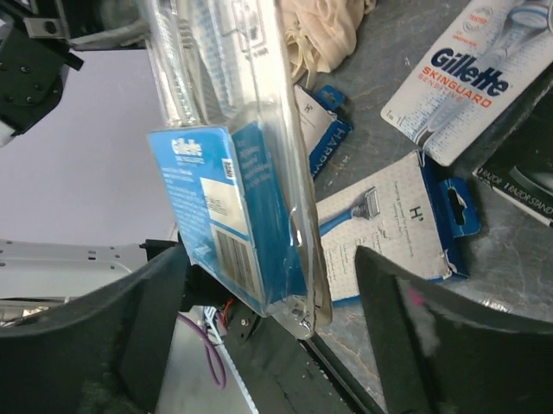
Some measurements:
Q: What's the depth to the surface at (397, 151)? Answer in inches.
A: From the lens, the surface at (397, 151) is about 14.0 inches away.
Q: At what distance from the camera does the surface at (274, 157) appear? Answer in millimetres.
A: From where the picture was taken, the surface at (274, 157) is about 114 millimetres away.
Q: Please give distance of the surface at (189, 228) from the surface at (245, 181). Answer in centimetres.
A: The distance from the surface at (189, 228) to the surface at (245, 181) is 6.2 centimetres.
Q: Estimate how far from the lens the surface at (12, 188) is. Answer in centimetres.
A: From the lens, the surface at (12, 188) is about 62.4 centimetres away.
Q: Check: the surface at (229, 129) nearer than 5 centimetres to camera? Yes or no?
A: no
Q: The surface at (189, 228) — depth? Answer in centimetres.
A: The surface at (189, 228) lies at roughly 16.3 centimetres from the camera.
